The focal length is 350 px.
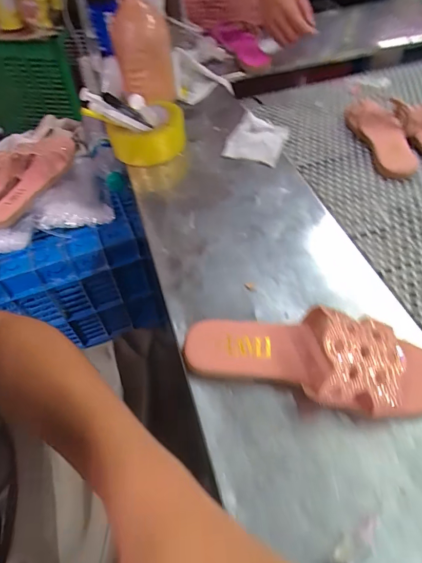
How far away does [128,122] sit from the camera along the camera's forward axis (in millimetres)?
557

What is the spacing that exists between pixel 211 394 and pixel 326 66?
2.479 ft

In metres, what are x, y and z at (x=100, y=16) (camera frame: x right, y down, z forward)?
(-0.205, -0.489, 0.658)

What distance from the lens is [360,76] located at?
2.634 feet

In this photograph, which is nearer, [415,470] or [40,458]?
[415,470]

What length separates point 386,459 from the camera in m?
0.302

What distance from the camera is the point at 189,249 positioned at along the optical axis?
453 mm

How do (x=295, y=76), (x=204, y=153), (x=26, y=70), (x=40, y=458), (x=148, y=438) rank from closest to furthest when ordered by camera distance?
1. (x=148, y=438)
2. (x=40, y=458)
3. (x=204, y=153)
4. (x=295, y=76)
5. (x=26, y=70)

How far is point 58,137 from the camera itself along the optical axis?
762mm

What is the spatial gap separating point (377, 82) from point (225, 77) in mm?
323

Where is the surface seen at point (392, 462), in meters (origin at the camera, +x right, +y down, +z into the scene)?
(0.154, 0.153, 0.300)

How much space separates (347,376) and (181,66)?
66.9 cm

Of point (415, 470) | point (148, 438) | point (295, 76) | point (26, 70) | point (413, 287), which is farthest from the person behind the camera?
point (26, 70)

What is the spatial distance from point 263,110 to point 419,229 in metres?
0.407

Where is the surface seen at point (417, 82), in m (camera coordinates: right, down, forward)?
(0.471, -0.453, 0.830)

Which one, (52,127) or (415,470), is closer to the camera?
(415,470)

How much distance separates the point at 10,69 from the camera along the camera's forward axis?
4.429 feet

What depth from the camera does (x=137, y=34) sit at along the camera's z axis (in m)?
0.568

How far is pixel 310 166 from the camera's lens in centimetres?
59.0

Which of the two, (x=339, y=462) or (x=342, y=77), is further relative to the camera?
(x=342, y=77)

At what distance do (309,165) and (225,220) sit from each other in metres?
0.208

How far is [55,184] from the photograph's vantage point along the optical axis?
2.217ft

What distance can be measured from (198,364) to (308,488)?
0.459 ft
